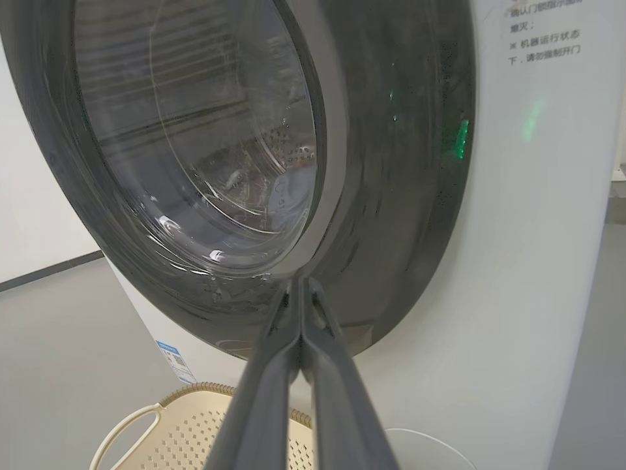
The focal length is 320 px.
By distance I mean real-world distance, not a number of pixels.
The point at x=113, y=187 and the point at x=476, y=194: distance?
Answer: About 369 millimetres
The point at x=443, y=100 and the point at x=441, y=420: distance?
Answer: About 246 millimetres
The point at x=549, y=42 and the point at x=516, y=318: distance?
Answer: About 144 millimetres
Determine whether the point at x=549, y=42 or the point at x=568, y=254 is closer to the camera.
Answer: The point at x=549, y=42
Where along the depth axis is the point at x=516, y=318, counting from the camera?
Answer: About 195 millimetres
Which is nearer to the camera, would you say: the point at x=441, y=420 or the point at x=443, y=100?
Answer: The point at x=443, y=100
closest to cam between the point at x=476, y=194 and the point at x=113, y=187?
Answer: The point at x=476, y=194
